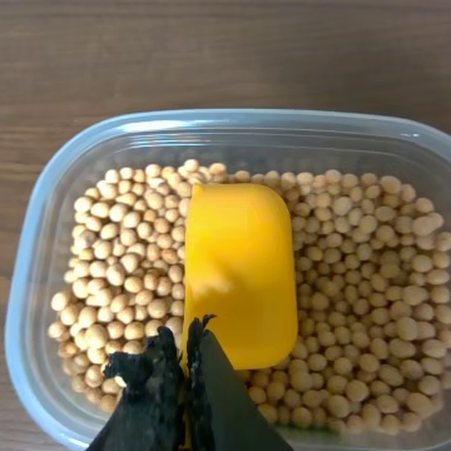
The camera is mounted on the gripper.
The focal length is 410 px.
> What does the yellow scoop measure across?
4 cm
> Work out how long the yellow scoop is.
6 cm
> What's the camera's distance to the yellow scoop?
13 cm
> Estimate the distance between the camera and the bowl seen at (258, 139).
15 cm
